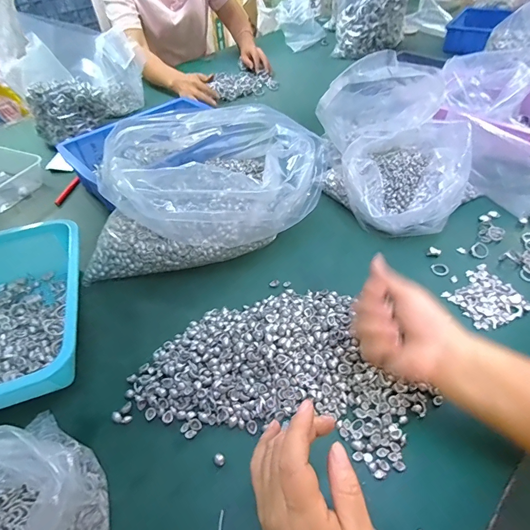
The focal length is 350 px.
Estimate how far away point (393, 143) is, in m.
0.515
